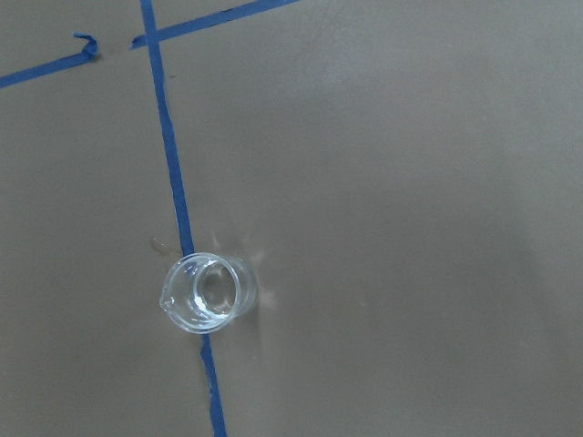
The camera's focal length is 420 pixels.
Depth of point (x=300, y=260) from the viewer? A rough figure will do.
0.32 m

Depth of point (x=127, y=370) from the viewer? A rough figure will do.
0.33 m

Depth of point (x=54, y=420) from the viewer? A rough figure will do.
0.33 m

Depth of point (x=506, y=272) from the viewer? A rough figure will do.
0.29 m

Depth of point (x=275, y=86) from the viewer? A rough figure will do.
0.33 m

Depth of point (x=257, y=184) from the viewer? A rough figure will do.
0.32 m

